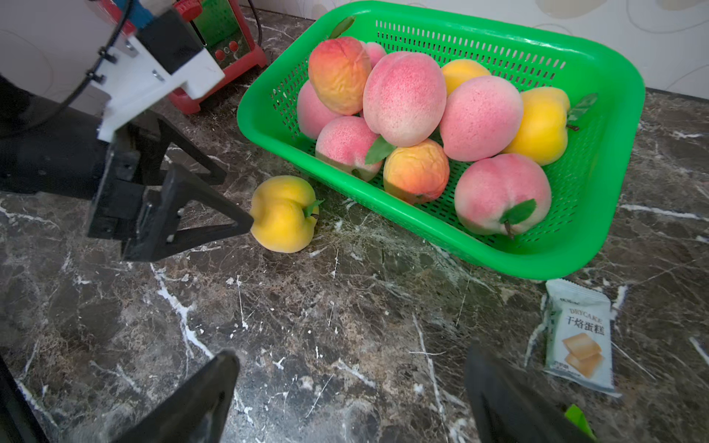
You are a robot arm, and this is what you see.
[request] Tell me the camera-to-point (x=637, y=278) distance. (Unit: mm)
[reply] approx. 248 mm
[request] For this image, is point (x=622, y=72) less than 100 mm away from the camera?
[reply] no
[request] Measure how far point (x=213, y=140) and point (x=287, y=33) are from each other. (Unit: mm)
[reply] approx. 285 mm
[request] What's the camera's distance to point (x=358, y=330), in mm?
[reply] approx. 263 mm
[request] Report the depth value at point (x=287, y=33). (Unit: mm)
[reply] approx. 531 mm
